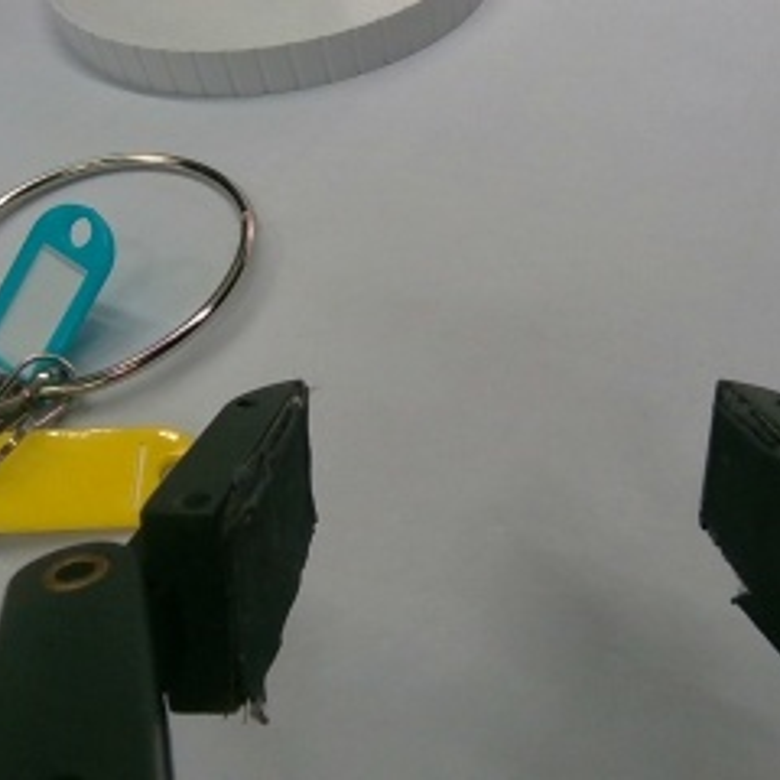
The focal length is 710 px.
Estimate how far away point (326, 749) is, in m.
0.120
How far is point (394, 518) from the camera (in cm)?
14.3
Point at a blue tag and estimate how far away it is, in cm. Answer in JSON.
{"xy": [53, 284], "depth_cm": 16.3}
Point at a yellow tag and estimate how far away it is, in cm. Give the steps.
Pixel: (73, 479)
Edges: (73, 430), (73, 528)
Apparent span = 528 - 430 = 98 px
Actual span: about 2.1 cm
Depth = focal length * actual span / apparent span = 710 * 2.1 / 98 = 15.2 cm
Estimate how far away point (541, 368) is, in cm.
16.2
